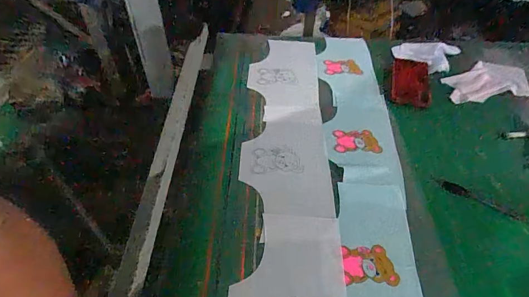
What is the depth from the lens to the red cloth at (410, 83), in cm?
79.4
